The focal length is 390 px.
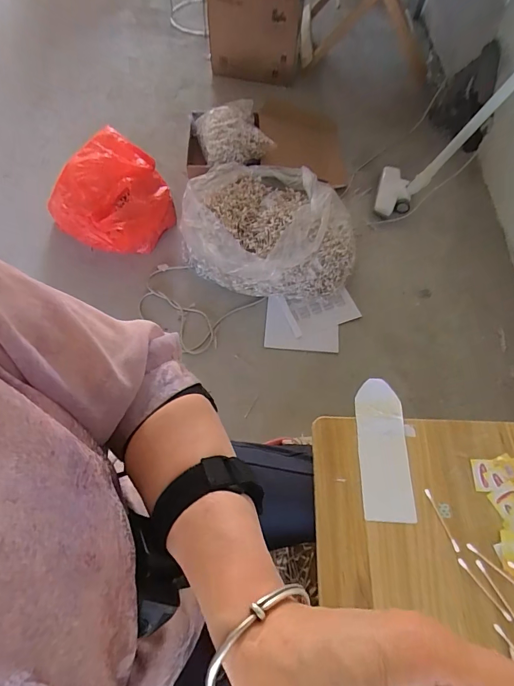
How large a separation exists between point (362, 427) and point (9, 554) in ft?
1.489

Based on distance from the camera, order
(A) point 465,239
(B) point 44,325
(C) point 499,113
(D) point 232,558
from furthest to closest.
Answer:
(A) point 465,239 > (C) point 499,113 > (B) point 44,325 > (D) point 232,558

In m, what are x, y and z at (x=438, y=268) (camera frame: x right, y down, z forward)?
(0.612, -0.253, 1.328)

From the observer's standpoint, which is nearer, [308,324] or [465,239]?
[308,324]

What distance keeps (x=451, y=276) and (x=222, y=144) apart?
0.943m

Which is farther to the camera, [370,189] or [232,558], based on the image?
[370,189]

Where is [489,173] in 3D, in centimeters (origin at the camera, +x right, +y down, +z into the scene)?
(76.6, -55.8, 129.1)

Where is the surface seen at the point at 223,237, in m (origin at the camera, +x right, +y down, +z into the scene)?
(-0.095, -0.303, 1.129)

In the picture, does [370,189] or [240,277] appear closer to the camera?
[240,277]

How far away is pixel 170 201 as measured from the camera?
135.3cm

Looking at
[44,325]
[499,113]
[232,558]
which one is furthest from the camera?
[499,113]

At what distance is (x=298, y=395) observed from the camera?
1114mm

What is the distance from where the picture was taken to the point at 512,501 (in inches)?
19.53

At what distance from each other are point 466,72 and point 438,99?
129mm

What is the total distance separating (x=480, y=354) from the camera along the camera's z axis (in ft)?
3.840

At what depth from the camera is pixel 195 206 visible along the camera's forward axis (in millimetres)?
1153

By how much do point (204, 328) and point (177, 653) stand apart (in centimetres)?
92.6

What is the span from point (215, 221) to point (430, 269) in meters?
0.737

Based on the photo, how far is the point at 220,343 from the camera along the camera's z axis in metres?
1.173

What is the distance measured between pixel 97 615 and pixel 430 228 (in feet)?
4.810

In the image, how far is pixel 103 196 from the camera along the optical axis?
47.97 inches

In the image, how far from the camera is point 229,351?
1163 millimetres

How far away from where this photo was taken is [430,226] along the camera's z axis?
1374 mm
